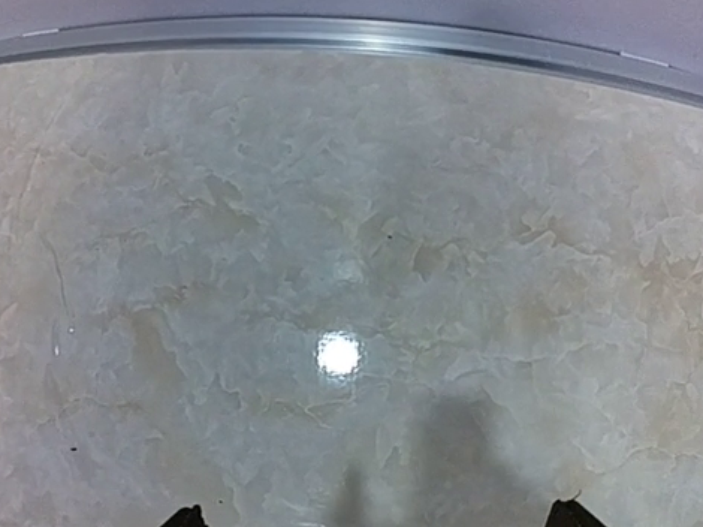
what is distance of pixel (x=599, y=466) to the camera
~26 cm
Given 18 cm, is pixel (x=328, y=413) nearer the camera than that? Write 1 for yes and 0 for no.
0
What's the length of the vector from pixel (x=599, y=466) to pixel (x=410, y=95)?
~26 cm
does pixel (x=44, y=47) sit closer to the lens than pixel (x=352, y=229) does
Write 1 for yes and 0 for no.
0
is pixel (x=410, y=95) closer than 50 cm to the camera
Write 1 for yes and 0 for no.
1
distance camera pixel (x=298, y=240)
~30 cm
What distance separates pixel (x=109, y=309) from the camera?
~30 cm
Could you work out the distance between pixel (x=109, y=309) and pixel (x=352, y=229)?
~16 cm
